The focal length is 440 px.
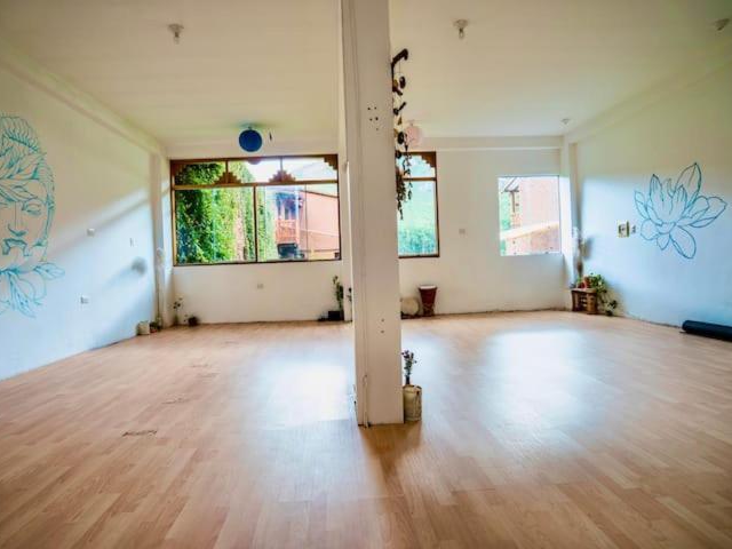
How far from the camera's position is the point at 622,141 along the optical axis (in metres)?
7.05

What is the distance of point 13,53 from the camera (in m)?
4.31

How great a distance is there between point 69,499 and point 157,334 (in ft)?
17.5

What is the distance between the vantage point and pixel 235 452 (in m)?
2.46

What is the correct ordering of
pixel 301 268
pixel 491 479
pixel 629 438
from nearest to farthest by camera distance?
pixel 491 479
pixel 629 438
pixel 301 268

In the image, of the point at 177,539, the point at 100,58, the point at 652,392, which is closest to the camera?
the point at 177,539

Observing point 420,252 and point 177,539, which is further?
point 420,252

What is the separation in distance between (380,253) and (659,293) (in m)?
5.51

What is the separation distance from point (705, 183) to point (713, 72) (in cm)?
131

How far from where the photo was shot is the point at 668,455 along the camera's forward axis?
2.32 m

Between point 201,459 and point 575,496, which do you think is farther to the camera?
point 201,459

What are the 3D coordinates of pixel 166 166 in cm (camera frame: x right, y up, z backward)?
(-370, 200, -793)

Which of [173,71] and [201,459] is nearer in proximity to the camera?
[201,459]

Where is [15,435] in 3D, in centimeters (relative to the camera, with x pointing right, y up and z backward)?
(-230, -105, -277)

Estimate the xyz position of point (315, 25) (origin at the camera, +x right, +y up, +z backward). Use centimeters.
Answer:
(-50, 240, -419)

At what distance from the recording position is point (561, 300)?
8541 millimetres

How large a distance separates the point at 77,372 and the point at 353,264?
3.49 m

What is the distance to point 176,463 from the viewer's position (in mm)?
2330

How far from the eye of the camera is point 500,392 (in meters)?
3.46

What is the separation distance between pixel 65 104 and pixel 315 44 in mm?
3302

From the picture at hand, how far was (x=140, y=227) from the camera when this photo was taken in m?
7.12

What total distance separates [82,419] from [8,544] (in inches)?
61.9

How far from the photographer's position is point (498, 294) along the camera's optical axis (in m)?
8.46
